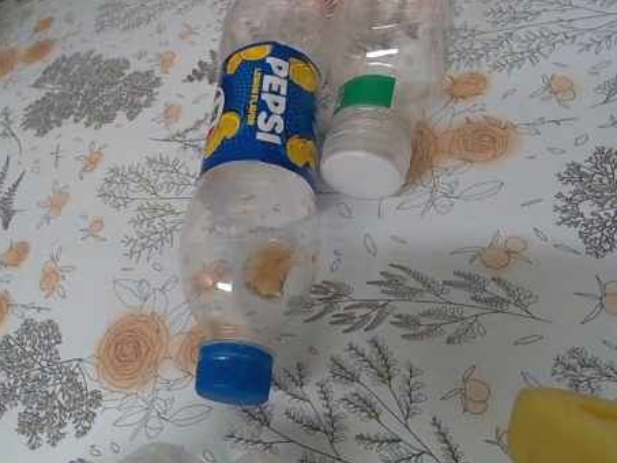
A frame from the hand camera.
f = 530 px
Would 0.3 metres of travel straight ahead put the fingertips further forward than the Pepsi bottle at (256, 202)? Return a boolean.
True
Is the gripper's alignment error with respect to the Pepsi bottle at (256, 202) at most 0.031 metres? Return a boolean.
True
